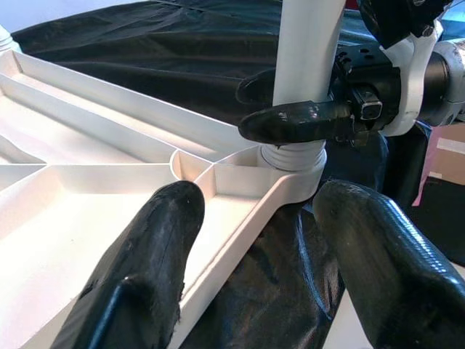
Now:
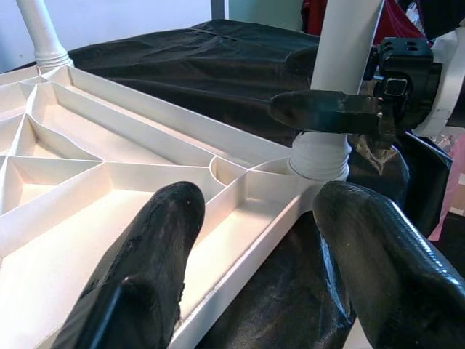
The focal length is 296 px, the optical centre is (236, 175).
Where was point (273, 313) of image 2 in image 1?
[254, 309]
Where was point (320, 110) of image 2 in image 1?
moved
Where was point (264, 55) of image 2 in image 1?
[233, 26]
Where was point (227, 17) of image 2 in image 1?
out of view
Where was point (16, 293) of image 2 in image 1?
out of view
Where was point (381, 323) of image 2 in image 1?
on the gripper
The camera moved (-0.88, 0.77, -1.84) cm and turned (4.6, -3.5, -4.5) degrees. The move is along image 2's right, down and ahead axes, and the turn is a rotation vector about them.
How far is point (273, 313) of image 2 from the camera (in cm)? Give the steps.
Match in image 1: (254, 309)
Lens distortion: small
Corrected for the turn = (254, 309) rotated by (-4.6, 3.5, 4.5) degrees = (261, 341)
Parallax in y = 341 − 313 = 28 px
Pixels from centre = 341 − 175 = 166 px
Depth = (focal length × move down − pixels from centre × move ahead) ÷ parallax = (296 × 0.77 − 166 × (-1.84)) ÷ 28 = (227.92 − (-305.44)) ÷ 28 = 533.36 ÷ 28 = 19.0 cm
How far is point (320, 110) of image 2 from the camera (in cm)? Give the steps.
Match in image 1: it moved, so can't triangulate
Depth ≈ 19.0 cm
